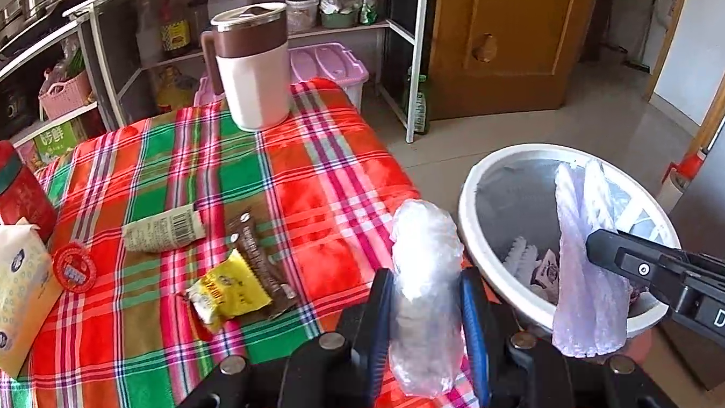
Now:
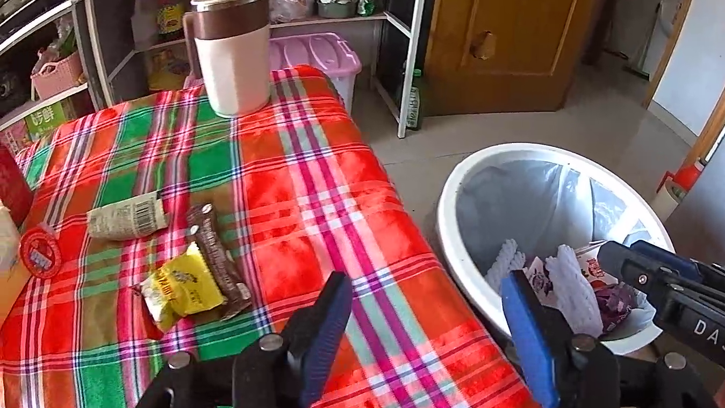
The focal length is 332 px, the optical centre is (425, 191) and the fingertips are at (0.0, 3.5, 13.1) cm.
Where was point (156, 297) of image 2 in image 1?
[206, 302]
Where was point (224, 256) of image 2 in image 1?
[266, 260]
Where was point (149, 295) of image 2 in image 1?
[198, 300]
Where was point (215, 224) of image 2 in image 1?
[255, 231]
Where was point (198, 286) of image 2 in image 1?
[244, 289]
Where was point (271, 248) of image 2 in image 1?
[311, 250]
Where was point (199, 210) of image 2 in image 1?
[237, 219]
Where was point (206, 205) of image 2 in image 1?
[244, 214]
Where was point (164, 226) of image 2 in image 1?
[202, 236]
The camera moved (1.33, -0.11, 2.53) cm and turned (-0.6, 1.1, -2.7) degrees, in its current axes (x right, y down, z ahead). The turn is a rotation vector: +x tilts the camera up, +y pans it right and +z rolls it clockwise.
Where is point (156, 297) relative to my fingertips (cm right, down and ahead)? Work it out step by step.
Same point in image 1: (206, 302)
Lens distortion: too large to triangulate
Depth by eye ≈ 13.8 cm
Right of the camera ≈ -15.6 cm
Down from the camera ≈ 6.2 cm
Offset = (right, down, depth) - fingertips = (-15.6, 6.2, 13.8) - (0.0, 3.5, 13.1) = (-15.6, 2.7, 0.7) cm
Would closing now pinch that exact spot? no
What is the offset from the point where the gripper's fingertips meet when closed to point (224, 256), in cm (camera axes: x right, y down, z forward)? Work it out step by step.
Same point in image 1: (266, 260)
Lens distortion: too large to triangulate
Depth by eye ≈ 19.0 cm
Right of the camera ≈ -13.5 cm
Down from the camera ≈ 4.4 cm
Offset = (right, down, depth) - fingertips = (-13.5, 4.4, 19.0) - (0.0, 3.5, 13.1) = (-13.5, 0.9, 5.9) cm
Would closing now pinch that exact spot? no
